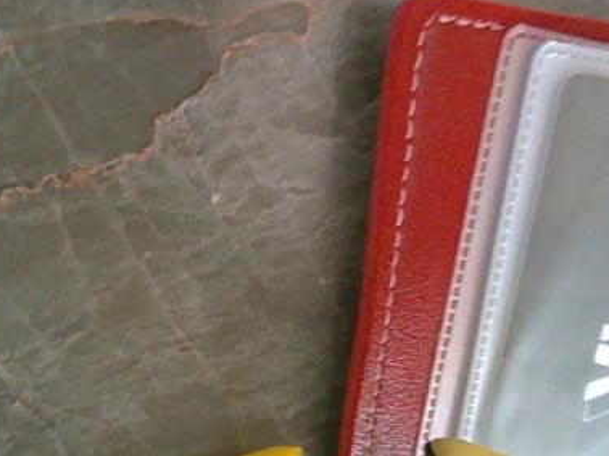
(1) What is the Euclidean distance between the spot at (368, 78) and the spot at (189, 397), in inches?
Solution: 2.1
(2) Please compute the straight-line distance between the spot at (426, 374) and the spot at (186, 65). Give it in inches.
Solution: 2.2
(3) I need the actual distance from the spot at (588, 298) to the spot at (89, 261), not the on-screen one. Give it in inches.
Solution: 3.0
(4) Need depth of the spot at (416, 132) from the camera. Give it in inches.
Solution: 3.3
